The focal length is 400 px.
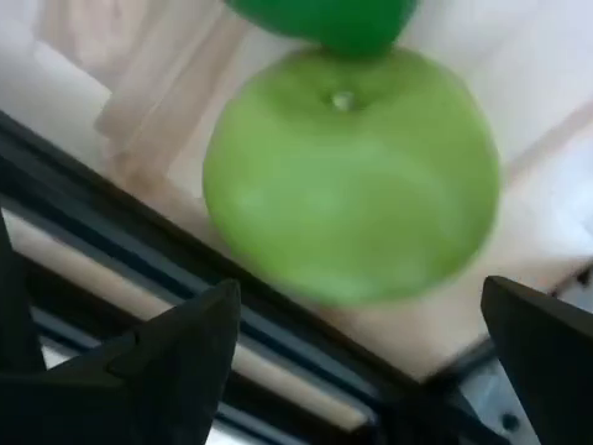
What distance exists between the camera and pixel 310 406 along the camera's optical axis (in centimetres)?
22.9

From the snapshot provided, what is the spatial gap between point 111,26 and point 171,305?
0.374 ft

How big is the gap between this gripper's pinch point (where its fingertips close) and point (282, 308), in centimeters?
8.6

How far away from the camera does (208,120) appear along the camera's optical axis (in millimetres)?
147

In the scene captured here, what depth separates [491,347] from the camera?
0.649ft

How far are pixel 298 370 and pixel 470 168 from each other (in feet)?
0.480

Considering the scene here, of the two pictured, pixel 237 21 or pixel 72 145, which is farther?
pixel 72 145

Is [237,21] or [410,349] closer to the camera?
[237,21]

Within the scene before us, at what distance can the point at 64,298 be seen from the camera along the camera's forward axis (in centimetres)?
18.4

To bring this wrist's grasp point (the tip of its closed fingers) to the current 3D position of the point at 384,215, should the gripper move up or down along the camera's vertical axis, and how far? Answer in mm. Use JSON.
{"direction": "up", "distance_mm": 22}

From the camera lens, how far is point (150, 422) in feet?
0.217

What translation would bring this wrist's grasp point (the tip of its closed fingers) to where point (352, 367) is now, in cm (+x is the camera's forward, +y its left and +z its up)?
(8.6, -1.0, -5.1)

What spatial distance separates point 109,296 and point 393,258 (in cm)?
14.5

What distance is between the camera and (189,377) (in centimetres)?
7.9

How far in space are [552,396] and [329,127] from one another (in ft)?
0.236

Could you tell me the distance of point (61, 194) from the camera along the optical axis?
0.145m

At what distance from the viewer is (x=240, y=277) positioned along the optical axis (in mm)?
181

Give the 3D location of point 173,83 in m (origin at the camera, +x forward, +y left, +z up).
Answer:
(0.141, 0.042, 0.048)

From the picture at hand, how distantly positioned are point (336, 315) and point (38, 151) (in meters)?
0.140

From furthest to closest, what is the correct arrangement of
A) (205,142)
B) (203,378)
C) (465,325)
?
(465,325) → (205,142) → (203,378)

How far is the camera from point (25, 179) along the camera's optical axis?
144 millimetres

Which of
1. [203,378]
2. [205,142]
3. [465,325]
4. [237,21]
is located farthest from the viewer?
[465,325]

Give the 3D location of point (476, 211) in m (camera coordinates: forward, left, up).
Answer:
(0.097, -0.045, 0.003)

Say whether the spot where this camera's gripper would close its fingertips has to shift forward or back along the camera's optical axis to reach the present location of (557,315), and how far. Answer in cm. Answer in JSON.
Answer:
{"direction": "back", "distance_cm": 3.4}

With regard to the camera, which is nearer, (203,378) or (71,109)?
(203,378)

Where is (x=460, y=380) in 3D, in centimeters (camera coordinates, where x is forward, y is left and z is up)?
(21.4, -9.1, -8.7)

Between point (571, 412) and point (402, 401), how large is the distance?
0.486 ft
